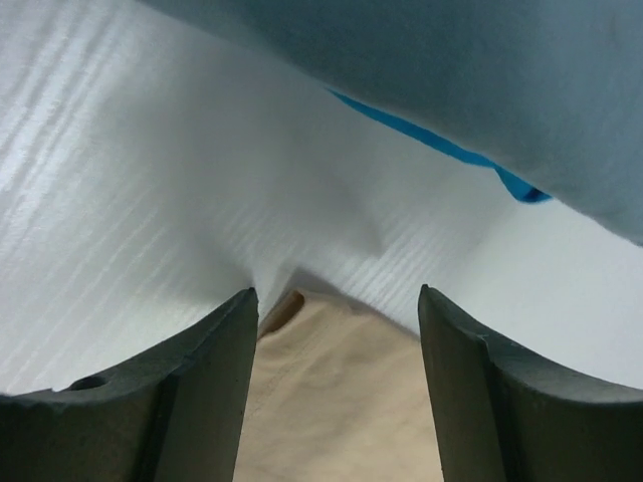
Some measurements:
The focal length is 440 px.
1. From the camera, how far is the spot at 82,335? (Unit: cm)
14.3 centimeters
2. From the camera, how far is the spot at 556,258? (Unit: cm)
18.6 centimeters
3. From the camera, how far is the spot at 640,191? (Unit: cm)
11.1 centimeters
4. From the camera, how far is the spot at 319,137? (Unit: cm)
13.3 centimeters
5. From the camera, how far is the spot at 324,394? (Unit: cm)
18.5 centimeters
